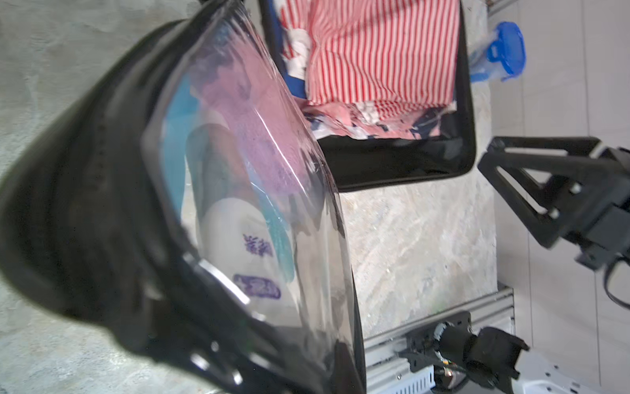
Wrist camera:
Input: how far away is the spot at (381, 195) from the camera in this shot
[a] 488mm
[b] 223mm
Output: a
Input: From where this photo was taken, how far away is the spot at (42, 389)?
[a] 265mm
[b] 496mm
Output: a
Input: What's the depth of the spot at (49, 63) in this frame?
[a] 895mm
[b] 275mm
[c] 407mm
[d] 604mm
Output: b
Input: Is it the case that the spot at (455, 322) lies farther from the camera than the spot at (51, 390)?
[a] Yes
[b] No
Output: a
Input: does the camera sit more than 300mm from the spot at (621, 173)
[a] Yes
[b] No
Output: b
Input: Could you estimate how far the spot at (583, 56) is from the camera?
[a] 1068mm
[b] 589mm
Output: b
